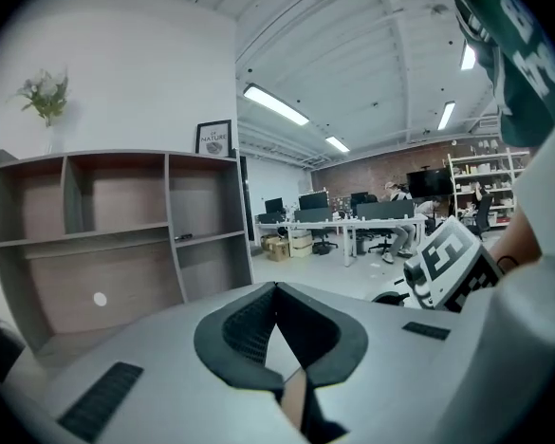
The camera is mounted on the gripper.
Guess how far the point at (389, 107) is from the lens. Answer in metres.
2.16 meters

What is the distance between the camera and the point at (292, 97) (metres)?
2.08 meters

Range to the point at (391, 219) (metres)?
2.04 meters

what is the distance from camera to the point at (296, 143) minus the distance to the point at (364, 112)
Answer in metres.
1.20 meters

the point at (323, 185) or the point at (224, 226) nearer to camera
the point at (224, 226)

Estimate the real-world distance between the point at (323, 185) and the point at (391, 219). Answer in metres.
3.46 meters

